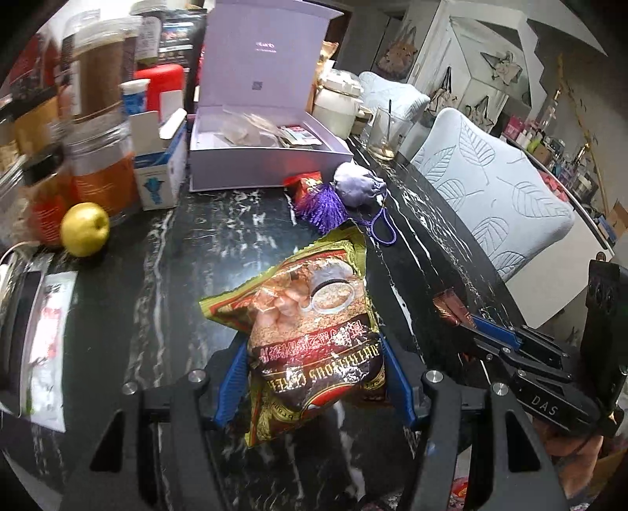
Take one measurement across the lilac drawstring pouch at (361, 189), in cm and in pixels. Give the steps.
Actual size ≈ 7.2 cm
Endpoints: (343, 162), (371, 205)
Apparent size = √((371 - 343)² + (205 - 162)²) = 51 px
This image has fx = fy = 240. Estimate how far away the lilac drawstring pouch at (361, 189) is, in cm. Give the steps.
Depth = focal length × actual size / apparent size = 240 × 7.2 / 51 = 33.9 cm
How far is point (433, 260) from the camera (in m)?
0.30
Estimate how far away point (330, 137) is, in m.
0.36
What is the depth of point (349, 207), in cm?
32.7
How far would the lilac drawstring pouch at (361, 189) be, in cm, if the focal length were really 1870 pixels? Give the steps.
Depth = focal length × actual size / apparent size = 1870 × 7.2 / 51 = 264.0 cm
